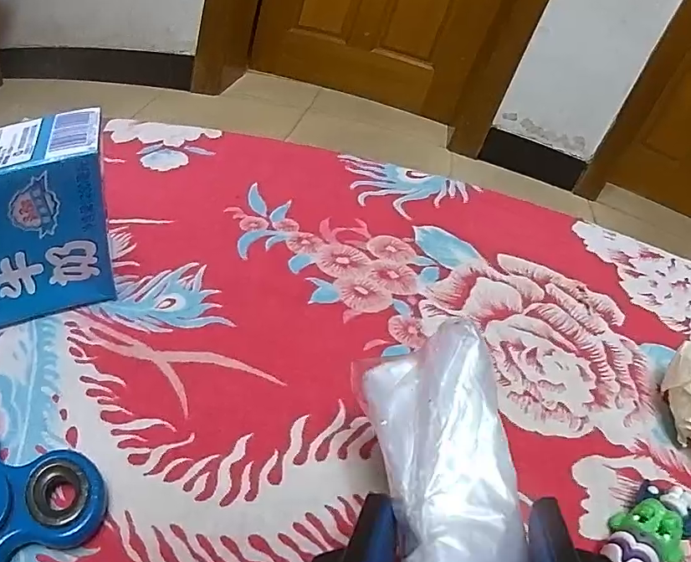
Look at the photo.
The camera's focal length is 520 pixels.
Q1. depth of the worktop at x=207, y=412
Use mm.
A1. 160mm

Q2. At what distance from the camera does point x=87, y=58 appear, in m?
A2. 1.572m

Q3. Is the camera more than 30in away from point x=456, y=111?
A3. yes

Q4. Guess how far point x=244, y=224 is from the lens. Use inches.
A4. 9.2in

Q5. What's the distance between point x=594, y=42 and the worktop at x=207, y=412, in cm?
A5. 155.8cm

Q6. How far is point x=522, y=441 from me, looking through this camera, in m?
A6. 0.170m

